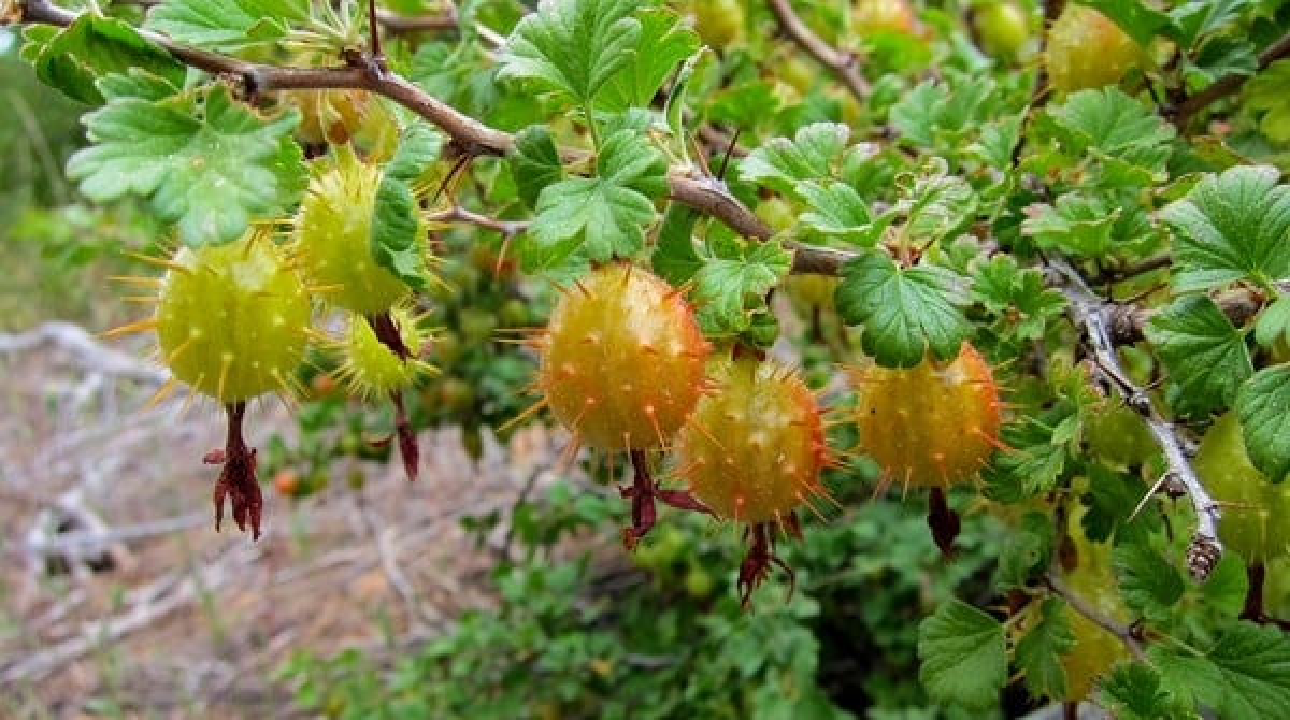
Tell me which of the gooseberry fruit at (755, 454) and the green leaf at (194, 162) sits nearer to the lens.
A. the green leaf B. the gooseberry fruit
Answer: A. the green leaf
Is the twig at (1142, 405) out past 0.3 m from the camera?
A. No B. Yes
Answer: A. No
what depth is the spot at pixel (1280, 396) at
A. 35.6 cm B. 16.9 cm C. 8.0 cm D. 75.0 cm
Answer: B. 16.9 cm
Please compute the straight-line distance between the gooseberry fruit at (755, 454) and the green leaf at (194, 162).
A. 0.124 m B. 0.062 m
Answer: B. 0.062 m
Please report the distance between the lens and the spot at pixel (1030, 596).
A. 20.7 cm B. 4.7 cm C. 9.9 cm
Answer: A. 20.7 cm
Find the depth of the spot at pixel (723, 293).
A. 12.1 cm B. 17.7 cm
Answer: B. 17.7 cm
